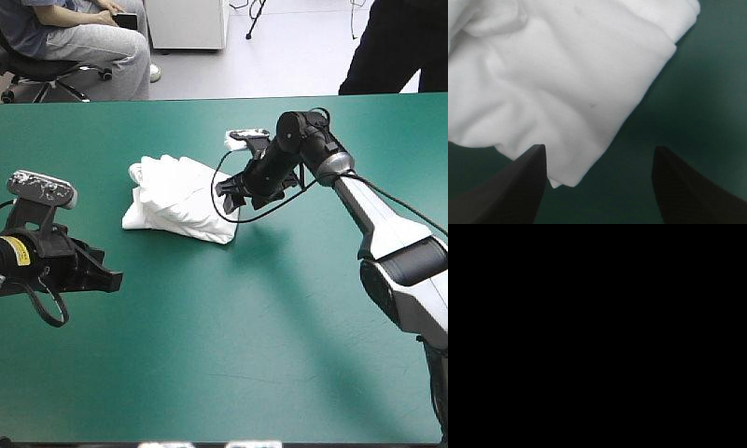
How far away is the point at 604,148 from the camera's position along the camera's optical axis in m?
0.167

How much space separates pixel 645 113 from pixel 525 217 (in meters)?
0.096

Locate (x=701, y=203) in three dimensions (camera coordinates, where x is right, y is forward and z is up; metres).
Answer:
(0.032, 0.071, -0.031)

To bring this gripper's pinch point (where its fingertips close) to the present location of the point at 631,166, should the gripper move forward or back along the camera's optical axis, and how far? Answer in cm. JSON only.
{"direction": "forward", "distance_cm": 4.2}

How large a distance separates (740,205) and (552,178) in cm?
14.0

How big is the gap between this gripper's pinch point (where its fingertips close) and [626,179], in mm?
54

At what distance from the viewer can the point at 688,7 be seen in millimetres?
129

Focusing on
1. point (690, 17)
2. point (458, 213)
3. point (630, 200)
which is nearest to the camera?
point (458, 213)

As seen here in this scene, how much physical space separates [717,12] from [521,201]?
5.55 inches

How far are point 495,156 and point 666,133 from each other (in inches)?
6.02

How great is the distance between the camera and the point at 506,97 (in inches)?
6.71

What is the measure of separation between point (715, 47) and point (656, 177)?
0.082 metres

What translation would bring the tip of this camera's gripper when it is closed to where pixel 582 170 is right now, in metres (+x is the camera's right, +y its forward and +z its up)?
(-0.012, 0.052, -0.020)

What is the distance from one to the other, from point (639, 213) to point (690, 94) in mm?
92

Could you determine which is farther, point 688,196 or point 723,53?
point 723,53

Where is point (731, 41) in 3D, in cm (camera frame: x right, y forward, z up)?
(7.6, 13.3, 3.4)

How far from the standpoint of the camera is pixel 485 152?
215mm

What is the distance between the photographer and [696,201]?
2.91 inches

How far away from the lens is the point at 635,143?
0.528ft

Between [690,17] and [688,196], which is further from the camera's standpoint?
[690,17]

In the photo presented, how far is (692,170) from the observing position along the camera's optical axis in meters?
0.094

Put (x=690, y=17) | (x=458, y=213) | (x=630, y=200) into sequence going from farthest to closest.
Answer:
(x=630, y=200), (x=690, y=17), (x=458, y=213)

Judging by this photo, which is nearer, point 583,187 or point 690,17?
point 690,17

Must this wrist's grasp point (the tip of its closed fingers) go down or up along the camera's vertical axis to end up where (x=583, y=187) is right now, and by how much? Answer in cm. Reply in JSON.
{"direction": "down", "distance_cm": 3.6}

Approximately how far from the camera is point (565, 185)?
188 millimetres

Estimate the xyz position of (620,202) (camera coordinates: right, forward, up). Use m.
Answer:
(0.017, 0.171, -0.075)

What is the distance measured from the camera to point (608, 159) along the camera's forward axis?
0.558 feet
